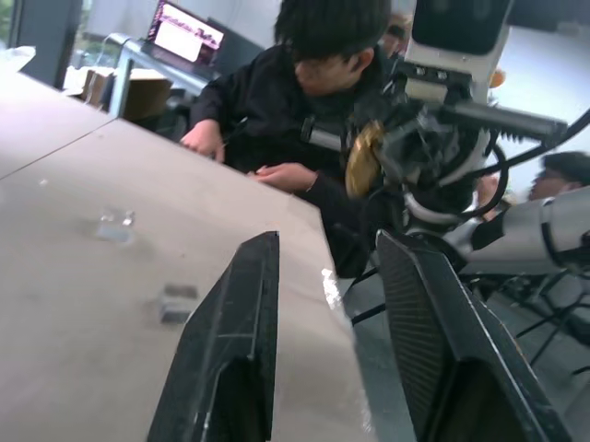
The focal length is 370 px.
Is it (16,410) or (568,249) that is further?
(568,249)

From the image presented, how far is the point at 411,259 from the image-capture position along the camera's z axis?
7.4 centimetres

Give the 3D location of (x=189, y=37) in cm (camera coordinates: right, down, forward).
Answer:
(-43.6, -74.3, 144.2)

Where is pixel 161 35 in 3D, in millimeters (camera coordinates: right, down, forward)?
(-538, -739, 1417)

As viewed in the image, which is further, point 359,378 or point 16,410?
point 359,378

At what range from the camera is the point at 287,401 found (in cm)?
27.9

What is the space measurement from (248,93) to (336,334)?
2.484 feet

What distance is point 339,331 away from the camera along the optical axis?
1.286 ft

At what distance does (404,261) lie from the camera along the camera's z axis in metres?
0.078

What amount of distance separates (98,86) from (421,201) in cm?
145.8

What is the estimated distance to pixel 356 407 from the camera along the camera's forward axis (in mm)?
309

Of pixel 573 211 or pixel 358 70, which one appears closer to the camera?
pixel 573 211

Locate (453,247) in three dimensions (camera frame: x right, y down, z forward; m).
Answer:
(0.134, 0.022, 0.316)

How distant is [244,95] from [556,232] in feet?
2.765

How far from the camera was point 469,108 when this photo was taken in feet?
0.622

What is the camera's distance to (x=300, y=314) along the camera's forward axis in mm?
384

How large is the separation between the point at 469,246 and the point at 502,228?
0.033 m

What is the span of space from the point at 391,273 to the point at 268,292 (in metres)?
0.033

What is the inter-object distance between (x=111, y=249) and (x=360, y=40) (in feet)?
2.277

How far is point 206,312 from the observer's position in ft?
0.217

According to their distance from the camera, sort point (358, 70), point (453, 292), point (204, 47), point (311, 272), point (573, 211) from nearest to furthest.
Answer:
point (453, 292) < point (573, 211) < point (311, 272) < point (358, 70) < point (204, 47)

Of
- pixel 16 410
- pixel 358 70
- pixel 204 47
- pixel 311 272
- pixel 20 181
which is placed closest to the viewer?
pixel 16 410

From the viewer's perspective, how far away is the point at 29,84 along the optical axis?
21.06 inches
